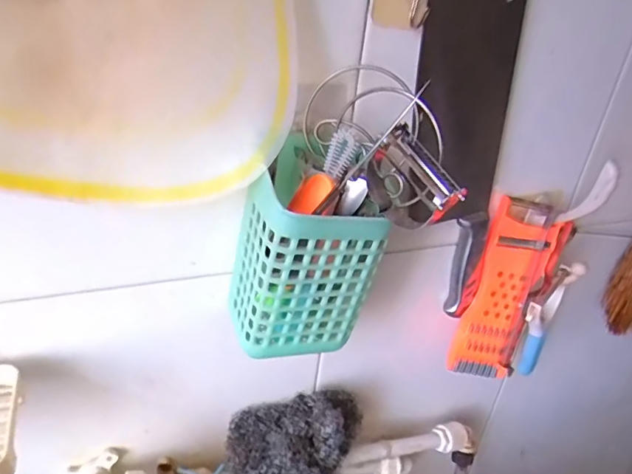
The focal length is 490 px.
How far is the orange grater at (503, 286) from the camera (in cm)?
45.0
